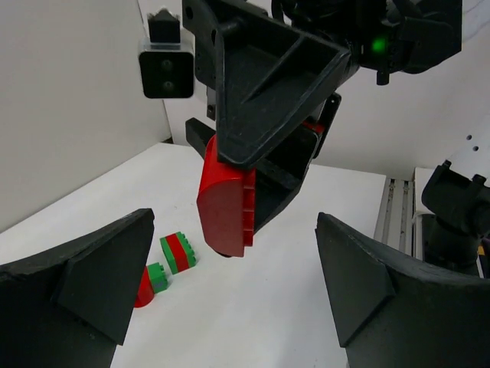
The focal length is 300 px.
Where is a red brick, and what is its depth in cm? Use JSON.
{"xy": [226, 205], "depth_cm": 12.1}
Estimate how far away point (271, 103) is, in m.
0.128
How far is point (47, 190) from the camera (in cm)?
69.4
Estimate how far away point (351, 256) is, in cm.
10.1
